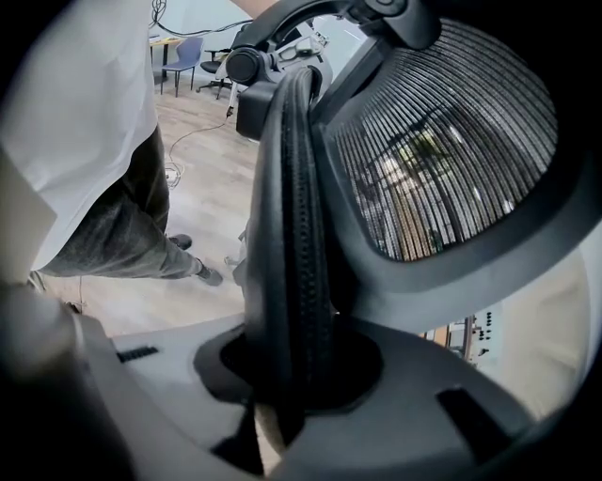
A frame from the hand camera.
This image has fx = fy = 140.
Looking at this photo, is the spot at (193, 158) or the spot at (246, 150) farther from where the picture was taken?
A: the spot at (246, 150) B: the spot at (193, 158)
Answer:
A
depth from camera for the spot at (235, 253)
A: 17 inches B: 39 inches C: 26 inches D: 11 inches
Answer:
B
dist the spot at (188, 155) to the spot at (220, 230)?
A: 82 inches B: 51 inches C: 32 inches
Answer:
C
